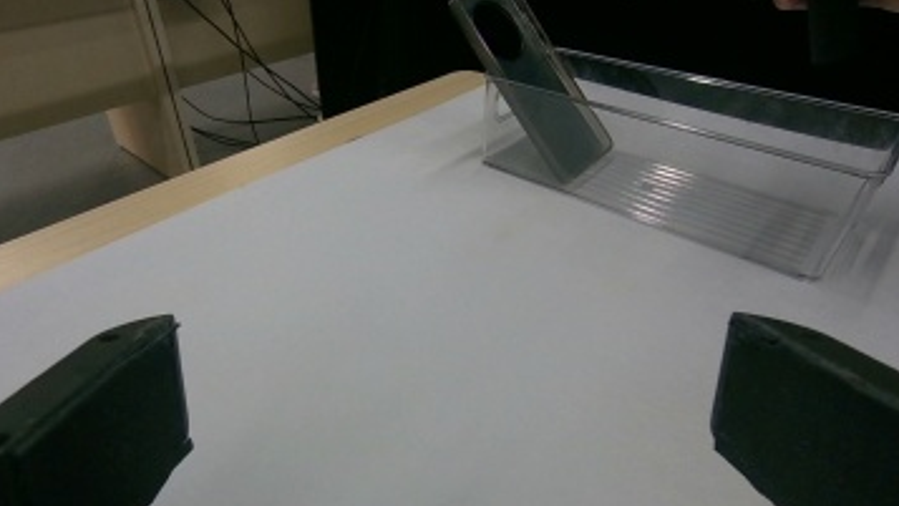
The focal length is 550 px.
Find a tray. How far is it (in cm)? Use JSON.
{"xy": [731, 167], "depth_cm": 33.3}
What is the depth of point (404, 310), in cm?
31.6
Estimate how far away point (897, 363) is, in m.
0.278
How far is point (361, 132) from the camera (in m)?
0.544
